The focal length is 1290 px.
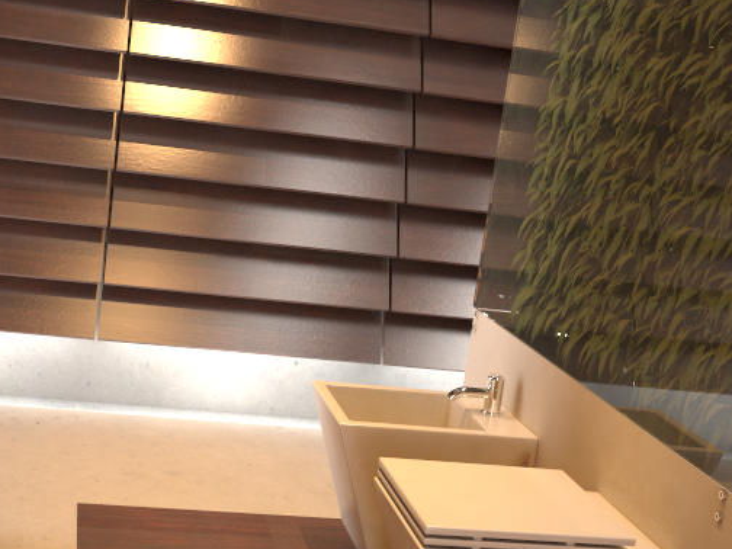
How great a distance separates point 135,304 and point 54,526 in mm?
1280

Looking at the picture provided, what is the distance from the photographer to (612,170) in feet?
8.81

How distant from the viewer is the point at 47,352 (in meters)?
4.40

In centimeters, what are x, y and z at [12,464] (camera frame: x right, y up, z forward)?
(-97, -52, 354)

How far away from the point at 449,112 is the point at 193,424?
1370mm

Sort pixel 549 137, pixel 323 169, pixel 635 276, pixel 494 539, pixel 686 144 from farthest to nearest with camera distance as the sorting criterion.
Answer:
pixel 323 169, pixel 549 137, pixel 635 276, pixel 686 144, pixel 494 539

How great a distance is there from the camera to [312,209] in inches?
173

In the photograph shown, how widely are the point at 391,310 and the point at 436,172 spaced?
0.50m

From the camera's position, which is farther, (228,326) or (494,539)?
(228,326)

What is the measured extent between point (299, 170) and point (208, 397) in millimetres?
882

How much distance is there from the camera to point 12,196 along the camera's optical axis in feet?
13.6

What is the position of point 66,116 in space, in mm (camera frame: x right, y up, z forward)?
(-978, 514, 4168)

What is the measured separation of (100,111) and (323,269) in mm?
919

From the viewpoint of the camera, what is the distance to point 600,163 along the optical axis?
2748mm

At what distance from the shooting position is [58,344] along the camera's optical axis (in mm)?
4404

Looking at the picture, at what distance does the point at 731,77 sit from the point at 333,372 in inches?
102

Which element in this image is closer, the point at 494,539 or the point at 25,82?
the point at 494,539

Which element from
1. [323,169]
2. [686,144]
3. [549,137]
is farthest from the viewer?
[323,169]

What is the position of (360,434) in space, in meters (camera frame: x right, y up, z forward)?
(-0.01, -0.35, 2.84)

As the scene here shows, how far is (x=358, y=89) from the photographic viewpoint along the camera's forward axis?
4373mm

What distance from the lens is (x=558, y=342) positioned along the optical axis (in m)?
2.88

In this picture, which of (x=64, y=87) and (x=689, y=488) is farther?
(x=64, y=87)

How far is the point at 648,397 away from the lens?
7.97ft
